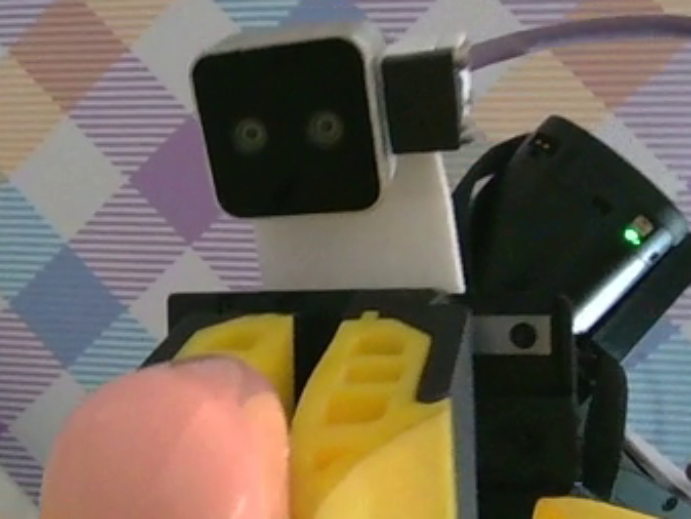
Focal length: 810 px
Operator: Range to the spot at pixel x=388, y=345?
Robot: That's 15.7 centimetres.
